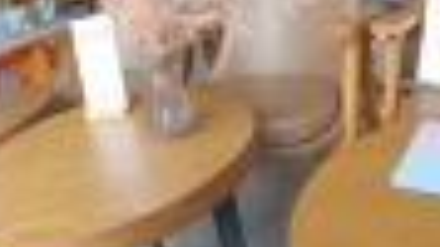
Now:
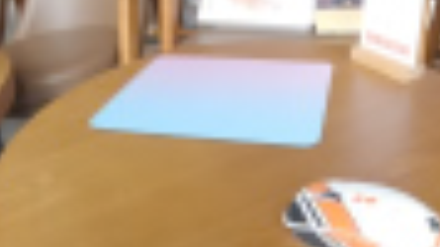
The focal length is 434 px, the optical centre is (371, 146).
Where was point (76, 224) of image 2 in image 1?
out of view
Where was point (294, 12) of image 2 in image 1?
out of view
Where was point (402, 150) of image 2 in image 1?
out of view
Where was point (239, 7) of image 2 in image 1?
out of view
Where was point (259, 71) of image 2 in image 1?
out of view
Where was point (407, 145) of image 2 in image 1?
out of view
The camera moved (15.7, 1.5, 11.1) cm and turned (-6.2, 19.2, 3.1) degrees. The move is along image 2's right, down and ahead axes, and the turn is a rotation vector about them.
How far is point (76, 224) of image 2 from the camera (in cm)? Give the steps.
In image 1: out of view, so can't triangulate
Depth by eye ≈ 28.3 cm
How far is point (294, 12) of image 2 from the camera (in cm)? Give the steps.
In image 1: out of view, so can't triangulate
Depth by eye ≈ 103.2 cm
